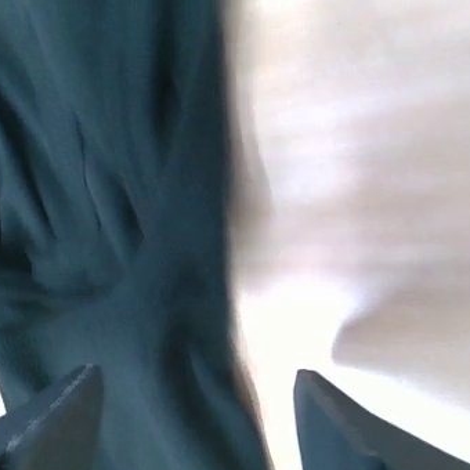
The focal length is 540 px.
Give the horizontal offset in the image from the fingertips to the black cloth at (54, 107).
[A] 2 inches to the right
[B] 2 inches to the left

[B] 2 inches to the left

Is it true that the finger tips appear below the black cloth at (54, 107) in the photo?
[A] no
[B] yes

[B] yes

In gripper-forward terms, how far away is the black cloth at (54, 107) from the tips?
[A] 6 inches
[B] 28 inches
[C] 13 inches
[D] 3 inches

[D] 3 inches

